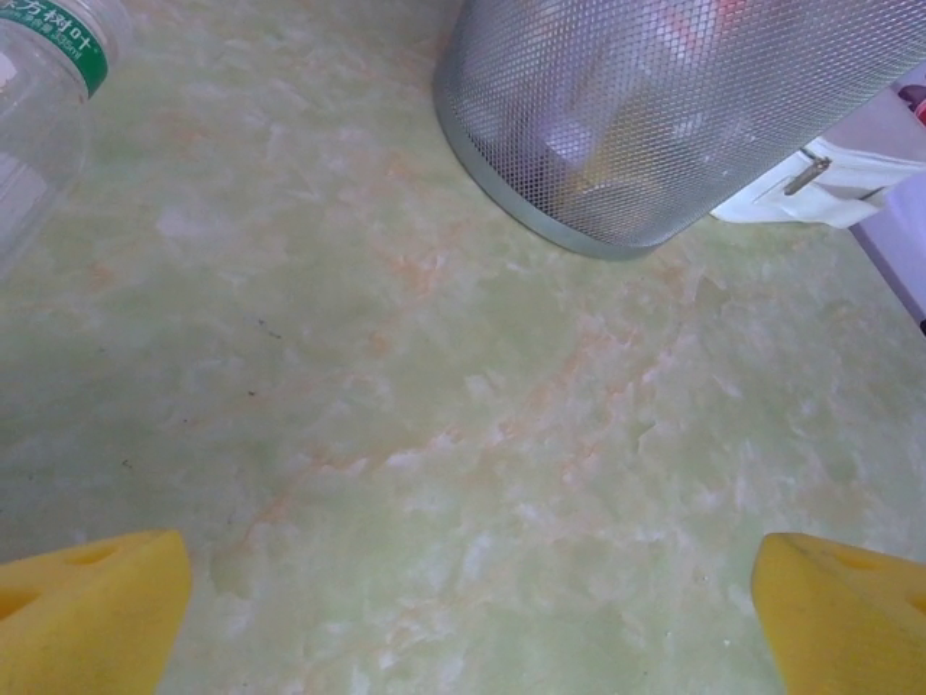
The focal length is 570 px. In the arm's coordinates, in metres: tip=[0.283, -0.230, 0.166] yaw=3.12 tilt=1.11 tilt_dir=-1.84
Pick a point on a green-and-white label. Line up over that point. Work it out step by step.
Green-and-white label: at (47, 25)
Where the gripper would land: (293, 611)
Offset right in the picture: about -0.138 m
Offset up in the picture: about 0.194 m
Picture right, in the arm's axes = (cos(yaw), sin(yaw)) = (cos(3.12), sin(3.12)) = (-1.000, 0.022)
Picture up, in the arm's axes = (-sin(yaw), cos(yaw)) = (-0.022, -1.000)
Move = offset right * picture right + offset up * picture up = -0.138 * (-1.000, 0.022) + 0.194 * (-0.022, -1.000) = (0.134, -0.197) m
Goal = tip + move = (0.283, -0.230) + (0.134, -0.197) = (0.417, -0.427) m
Length of the move = sqrt(0.134^2 + (-0.197)^2) = 0.238 m
Lined up before moving (within 0.02 m)? 0.238 >= 0.02, so no
